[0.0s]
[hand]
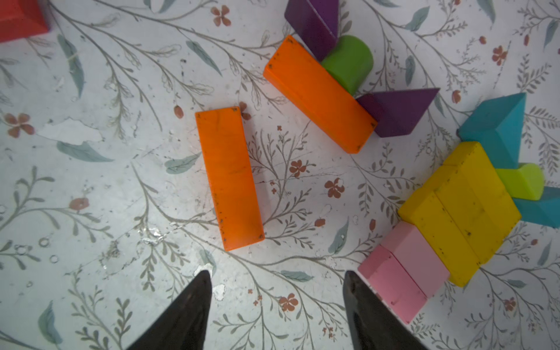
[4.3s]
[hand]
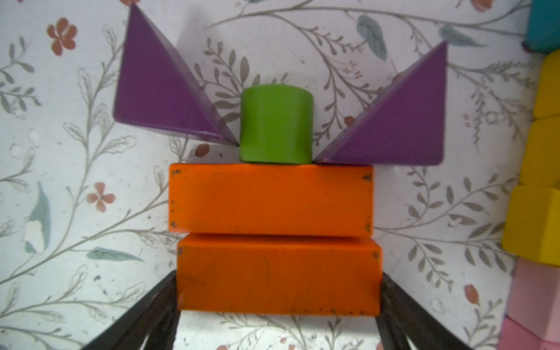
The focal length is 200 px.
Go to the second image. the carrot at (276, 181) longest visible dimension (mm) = 88
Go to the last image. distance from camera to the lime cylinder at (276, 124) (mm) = 82
